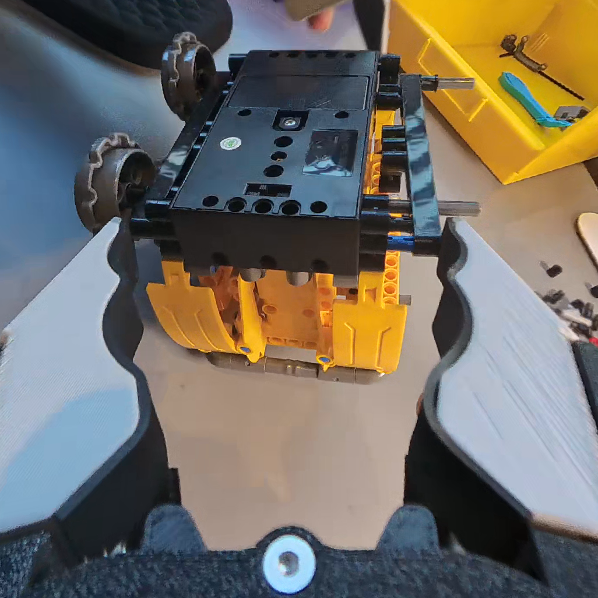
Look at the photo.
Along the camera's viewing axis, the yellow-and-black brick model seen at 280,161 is 14.6 cm out.
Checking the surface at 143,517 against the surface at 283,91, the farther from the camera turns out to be the surface at 283,91.
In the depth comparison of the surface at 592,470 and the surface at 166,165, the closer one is the surface at 592,470.
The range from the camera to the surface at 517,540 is 6.5 cm.
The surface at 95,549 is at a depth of 6.8 cm.
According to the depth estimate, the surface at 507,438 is 7.2 cm from the camera.
